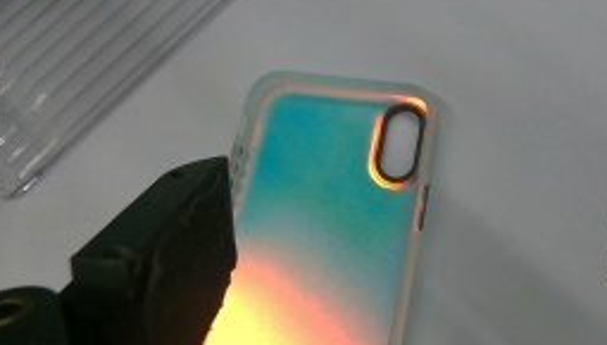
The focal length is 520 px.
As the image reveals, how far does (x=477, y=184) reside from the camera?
0.175 metres

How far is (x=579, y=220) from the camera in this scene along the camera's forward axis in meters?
0.161

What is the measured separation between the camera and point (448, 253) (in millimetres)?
171

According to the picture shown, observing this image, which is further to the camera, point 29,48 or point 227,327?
point 29,48

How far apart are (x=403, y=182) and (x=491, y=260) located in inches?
1.60

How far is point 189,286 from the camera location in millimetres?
82

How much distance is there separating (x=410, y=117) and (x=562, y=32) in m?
0.066

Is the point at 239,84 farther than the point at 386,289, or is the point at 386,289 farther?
the point at 239,84

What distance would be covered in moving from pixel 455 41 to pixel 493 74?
0.067 ft

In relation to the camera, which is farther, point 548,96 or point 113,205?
point 113,205

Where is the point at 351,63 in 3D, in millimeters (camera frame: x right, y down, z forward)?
(19, -43, 202)

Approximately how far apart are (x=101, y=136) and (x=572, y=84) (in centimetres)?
18.7

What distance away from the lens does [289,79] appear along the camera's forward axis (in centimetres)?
20.8

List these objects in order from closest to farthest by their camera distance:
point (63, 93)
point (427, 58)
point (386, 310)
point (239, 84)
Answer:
1. point (386, 310)
2. point (427, 58)
3. point (239, 84)
4. point (63, 93)

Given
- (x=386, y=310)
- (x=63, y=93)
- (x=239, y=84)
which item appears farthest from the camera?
(x=63, y=93)

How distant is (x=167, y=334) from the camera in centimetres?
7.6

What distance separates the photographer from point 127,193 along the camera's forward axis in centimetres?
21.5

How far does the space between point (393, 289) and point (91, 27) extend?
6.98 inches

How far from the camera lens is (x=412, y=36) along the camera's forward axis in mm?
197

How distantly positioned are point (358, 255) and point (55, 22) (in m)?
0.178

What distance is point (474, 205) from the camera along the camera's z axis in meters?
0.173

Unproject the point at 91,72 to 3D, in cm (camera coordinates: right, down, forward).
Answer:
(-9.0, -4.4, 23.7)

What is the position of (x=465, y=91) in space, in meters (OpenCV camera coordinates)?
(0.060, -0.030, 0.185)
